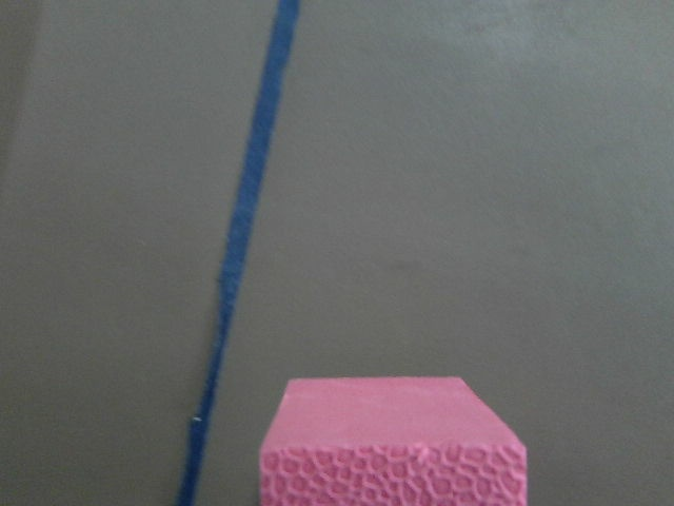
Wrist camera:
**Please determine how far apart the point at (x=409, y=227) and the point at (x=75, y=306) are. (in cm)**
about 14.9 centimetres

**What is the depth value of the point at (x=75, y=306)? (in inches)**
about 8.4 inches

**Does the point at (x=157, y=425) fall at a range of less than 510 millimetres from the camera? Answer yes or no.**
yes

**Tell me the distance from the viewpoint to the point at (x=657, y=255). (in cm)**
about 19.4 centimetres

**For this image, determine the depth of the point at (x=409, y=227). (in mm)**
about 202 millimetres

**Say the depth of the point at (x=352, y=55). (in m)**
about 0.205 metres

